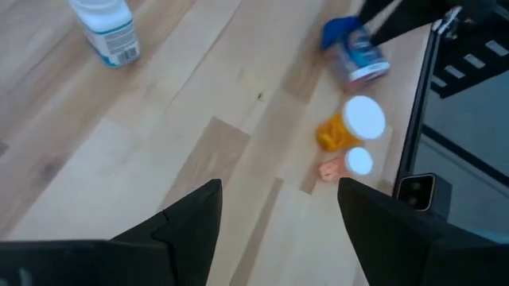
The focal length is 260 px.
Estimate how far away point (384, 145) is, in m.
0.328
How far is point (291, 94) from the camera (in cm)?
31.0
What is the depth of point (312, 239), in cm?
26.6
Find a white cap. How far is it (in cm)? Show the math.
Position in the image: (363, 112)
Edge pixels: (347, 101), (380, 134)
Span in the image = sqrt((380 - 347)**2 + (134 - 101)**2) = 47 px
Actual span ~ 4.5 cm
Distance = focal length * actual span / span in the image = 260 * 4.5 / 47 = 24.9 cm
